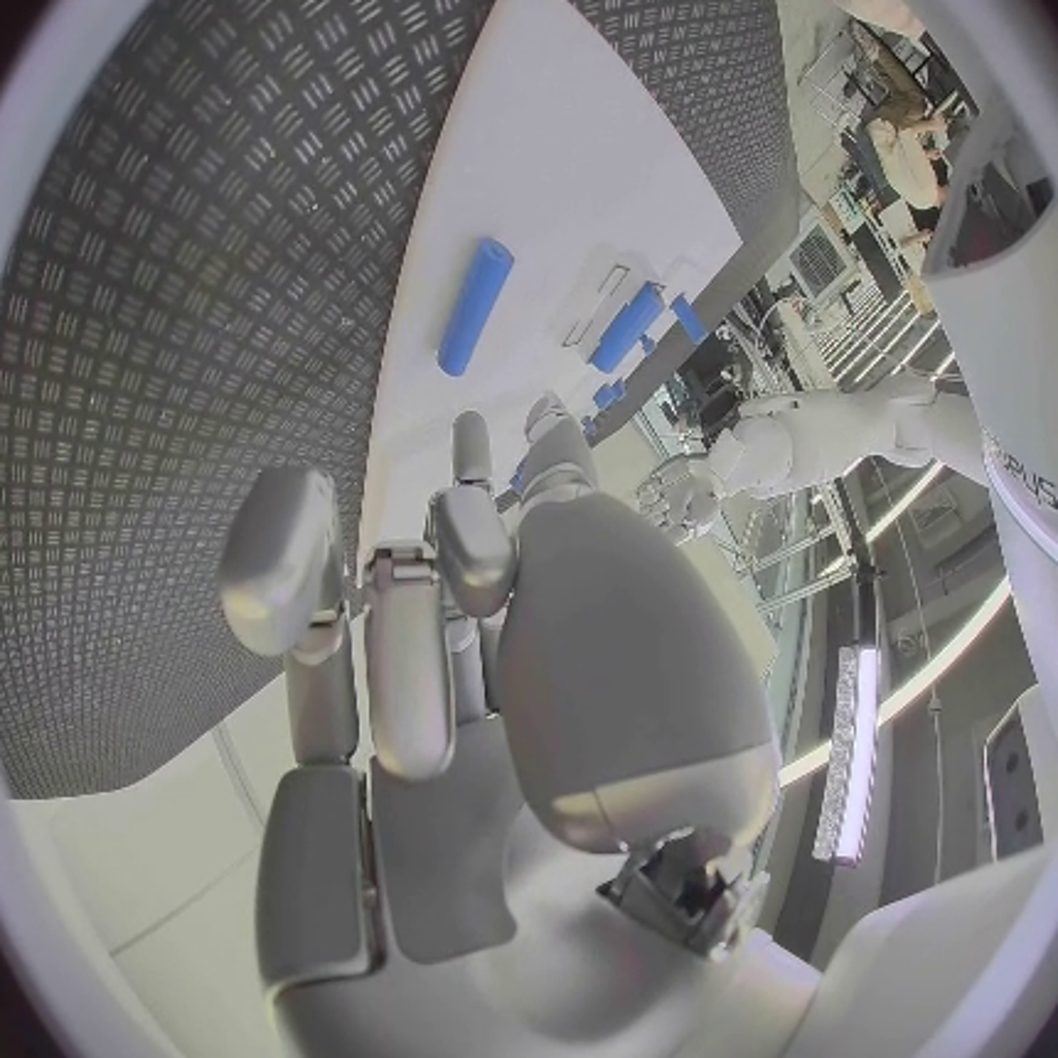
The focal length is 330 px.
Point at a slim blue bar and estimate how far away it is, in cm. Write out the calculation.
Pixel: (473, 303)
Opposite edges: (443, 369), (500, 244)
Apparent size = sqrt((500 - 443)^2 + (369 - 244)^2) = 137 px
True size ≈ 4.9 cm
Distance = focal length * true size / apparent size = 330 * 4.9 / 137 = 11.8 cm
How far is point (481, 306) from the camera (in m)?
0.114
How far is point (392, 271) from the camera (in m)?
0.098
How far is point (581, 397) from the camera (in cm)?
33.8
